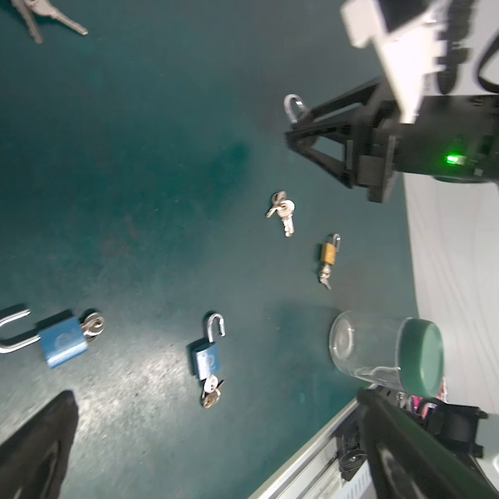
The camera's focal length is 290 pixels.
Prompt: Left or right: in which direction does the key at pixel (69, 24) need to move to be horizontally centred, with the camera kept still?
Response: Right.

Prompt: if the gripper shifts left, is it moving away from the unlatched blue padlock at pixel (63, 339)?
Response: No.

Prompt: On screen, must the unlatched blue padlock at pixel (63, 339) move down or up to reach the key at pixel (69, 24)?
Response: Up.

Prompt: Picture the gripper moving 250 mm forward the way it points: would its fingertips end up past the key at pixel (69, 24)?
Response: Yes.

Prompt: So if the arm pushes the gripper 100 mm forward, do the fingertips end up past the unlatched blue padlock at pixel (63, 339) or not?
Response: Yes.

